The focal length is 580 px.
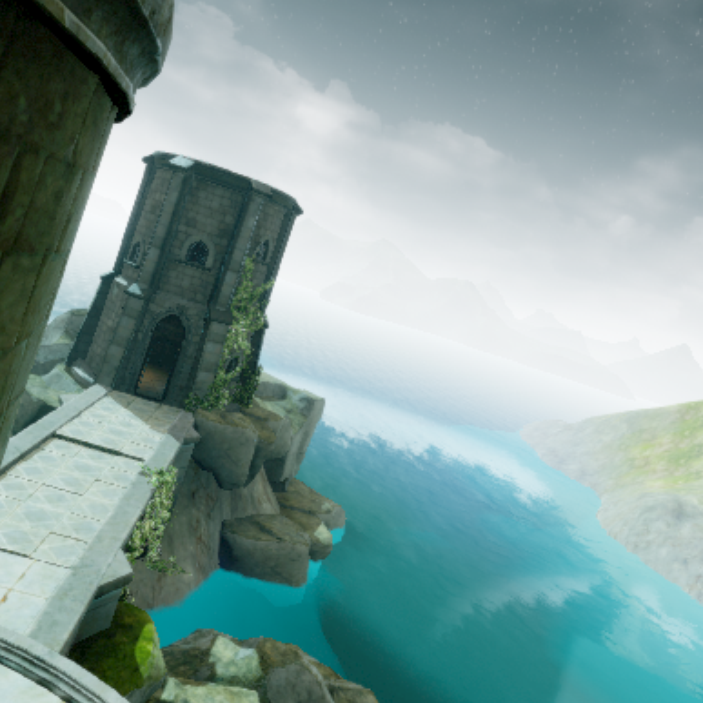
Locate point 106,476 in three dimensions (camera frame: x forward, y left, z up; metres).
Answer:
(16.27, 6.67, -3.25)

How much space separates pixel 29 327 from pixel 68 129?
0.95 metres

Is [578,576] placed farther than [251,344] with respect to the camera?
Yes

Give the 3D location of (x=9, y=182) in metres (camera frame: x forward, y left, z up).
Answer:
(1.91, 1.19, 0.59)

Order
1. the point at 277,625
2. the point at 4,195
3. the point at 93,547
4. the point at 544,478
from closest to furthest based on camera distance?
the point at 4,195 → the point at 93,547 → the point at 277,625 → the point at 544,478

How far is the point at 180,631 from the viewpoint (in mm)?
20418

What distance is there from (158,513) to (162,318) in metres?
8.45

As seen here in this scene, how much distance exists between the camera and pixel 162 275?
23615 millimetres

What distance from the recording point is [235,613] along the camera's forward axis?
77.4 ft

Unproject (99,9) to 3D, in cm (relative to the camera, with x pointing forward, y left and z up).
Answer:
(188, 90, 122)

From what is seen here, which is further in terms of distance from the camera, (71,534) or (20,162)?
(71,534)

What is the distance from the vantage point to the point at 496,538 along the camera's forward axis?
50.9 meters

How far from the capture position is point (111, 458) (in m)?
17.6

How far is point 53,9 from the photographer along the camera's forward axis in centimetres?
163

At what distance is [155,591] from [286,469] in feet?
36.3

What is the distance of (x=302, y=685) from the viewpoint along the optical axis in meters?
16.4

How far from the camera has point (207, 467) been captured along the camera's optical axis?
23.4m

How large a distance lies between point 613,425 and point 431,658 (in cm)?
4288

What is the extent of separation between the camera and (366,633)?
34576mm

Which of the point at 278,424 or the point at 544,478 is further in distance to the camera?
the point at 544,478

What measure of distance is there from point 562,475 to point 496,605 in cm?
2506

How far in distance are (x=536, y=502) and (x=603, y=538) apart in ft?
44.8

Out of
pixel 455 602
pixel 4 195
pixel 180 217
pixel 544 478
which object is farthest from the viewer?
pixel 544 478
